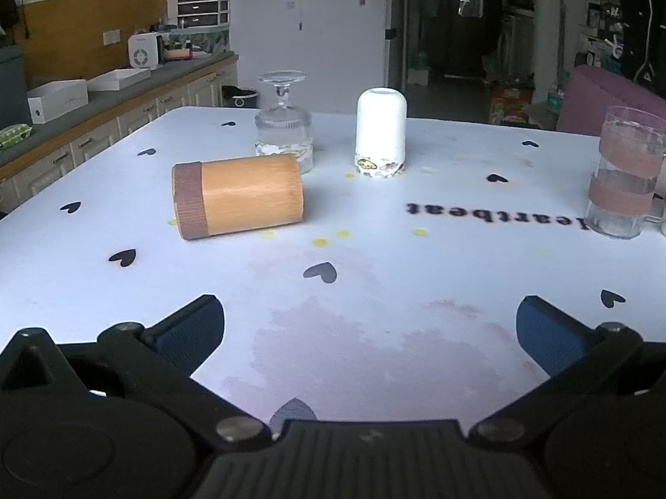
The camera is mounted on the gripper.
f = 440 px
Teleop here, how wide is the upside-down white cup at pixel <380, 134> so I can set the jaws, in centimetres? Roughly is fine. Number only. 6
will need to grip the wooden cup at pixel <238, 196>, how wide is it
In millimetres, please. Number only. 65
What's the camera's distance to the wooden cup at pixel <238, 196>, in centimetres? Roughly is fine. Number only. 37
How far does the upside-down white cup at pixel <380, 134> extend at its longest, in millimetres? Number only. 105
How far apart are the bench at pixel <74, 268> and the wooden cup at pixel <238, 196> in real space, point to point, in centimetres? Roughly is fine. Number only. 17
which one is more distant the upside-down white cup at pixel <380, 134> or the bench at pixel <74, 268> upside-down white cup
